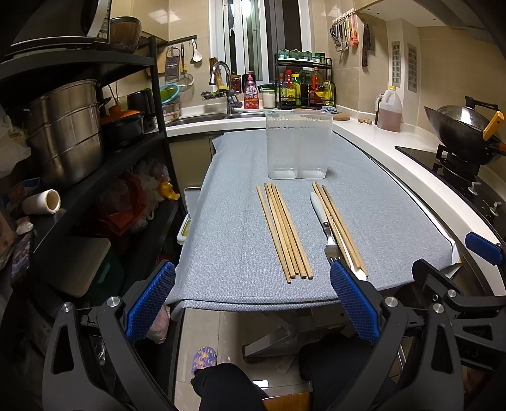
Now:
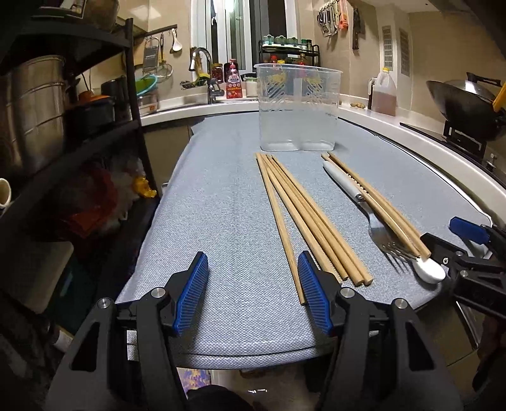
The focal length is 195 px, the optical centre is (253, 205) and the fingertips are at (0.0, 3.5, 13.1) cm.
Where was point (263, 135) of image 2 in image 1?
[270, 163]
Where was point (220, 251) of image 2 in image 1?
[234, 253]
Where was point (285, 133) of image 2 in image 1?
[287, 162]
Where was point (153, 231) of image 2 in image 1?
[194, 240]
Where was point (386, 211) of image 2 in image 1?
[341, 235]
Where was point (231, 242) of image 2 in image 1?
[241, 248]
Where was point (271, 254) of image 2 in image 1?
[261, 256]
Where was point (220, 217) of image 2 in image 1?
[236, 233]
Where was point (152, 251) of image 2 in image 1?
[196, 252]
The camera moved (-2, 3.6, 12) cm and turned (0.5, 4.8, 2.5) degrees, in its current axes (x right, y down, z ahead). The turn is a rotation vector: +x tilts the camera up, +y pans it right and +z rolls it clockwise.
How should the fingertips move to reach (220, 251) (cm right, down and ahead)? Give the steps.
In image 1: (234, 253)
Lens distortion: small
Without the rotation = (234, 253) rotated by (-0.5, -4.8, -2.5) degrees = (219, 257)
Disparity in y = 257 − 251 = 6 px, too small to triangulate
Estimated depth ≈ 14.1 cm
Right of the camera = (x − centre x) × depth / focal length = (220 − 253) × 14.1 / 195 = -2.4 cm
Down from the camera = (y − centre y) × depth / focal length = (251 − 205) × 14.1 / 195 = 3.3 cm
From the fingertips = (right, down, depth) − fingertips = (-2.4, 3.3, 14.1) − (0.0, 3.5, 13.1) = (-2.4, -0.2, 1.0) cm
Between the fingers? maybe
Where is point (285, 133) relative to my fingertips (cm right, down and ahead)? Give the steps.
In image 1: (287, 162)
Lens distortion: too large to triangulate
Estimated depth ≈ 31.9 cm
Right of the camera ≈ 5.5 cm
Down from the camera ≈ -12.5 cm
From the fingertips = (right, down, depth) − fingertips = (5.5, -12.5, 31.9) − (0.0, 3.5, 13.1) = (5.5, -16.0, 18.8) cm
Between the fingers? no
